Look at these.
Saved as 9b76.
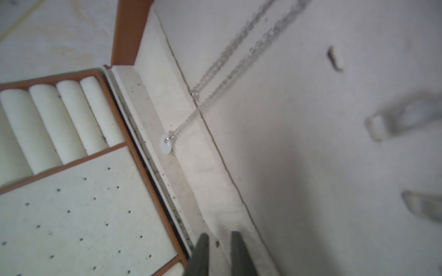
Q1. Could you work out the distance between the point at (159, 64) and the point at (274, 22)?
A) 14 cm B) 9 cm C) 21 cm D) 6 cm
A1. B

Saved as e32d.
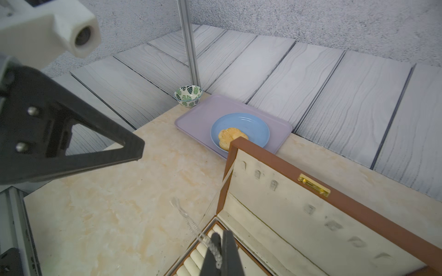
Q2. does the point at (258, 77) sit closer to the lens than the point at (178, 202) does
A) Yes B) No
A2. B

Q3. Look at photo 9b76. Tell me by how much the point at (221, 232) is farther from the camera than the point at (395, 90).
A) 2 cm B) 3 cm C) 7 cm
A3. C

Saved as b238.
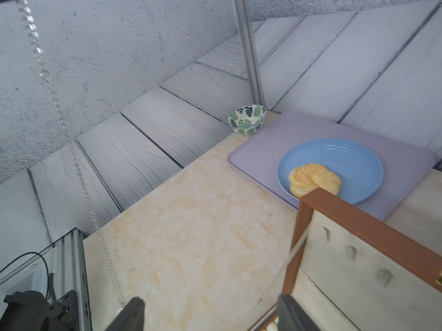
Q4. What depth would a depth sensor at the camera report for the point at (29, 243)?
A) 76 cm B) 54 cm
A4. B

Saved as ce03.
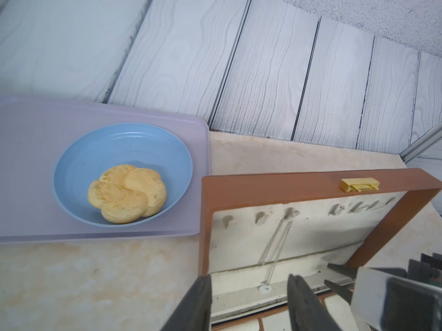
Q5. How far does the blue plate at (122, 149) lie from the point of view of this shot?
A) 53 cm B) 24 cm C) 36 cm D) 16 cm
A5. C

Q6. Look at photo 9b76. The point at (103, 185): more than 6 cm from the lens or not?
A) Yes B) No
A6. A

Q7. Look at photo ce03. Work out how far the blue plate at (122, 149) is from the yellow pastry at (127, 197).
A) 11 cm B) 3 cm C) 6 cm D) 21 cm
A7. A

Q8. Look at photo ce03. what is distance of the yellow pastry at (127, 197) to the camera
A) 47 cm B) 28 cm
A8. B

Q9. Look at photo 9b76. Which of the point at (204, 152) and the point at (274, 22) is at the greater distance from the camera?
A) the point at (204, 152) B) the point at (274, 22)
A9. A

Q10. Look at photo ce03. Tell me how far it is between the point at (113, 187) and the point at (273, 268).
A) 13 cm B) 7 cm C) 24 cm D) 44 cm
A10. C

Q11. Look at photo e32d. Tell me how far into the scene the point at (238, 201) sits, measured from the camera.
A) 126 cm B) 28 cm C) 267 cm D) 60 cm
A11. B

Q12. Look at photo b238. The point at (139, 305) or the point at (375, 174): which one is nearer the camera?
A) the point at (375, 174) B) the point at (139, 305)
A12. B

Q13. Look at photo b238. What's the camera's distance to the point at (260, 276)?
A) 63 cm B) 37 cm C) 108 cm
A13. B

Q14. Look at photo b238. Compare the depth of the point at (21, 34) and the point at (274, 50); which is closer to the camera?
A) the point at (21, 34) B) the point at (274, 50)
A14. A

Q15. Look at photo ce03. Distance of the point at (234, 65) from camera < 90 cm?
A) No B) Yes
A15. B

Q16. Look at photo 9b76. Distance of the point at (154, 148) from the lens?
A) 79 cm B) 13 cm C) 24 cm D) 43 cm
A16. B

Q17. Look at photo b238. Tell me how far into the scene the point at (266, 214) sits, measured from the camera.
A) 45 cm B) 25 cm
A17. A

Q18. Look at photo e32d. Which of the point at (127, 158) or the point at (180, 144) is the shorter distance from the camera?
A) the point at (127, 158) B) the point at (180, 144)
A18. A

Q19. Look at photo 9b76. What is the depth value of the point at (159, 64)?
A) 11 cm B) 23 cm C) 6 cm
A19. A

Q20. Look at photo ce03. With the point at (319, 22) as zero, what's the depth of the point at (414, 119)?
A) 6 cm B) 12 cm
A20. B

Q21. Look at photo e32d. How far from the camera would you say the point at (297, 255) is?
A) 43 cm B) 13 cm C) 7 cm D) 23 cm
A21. D

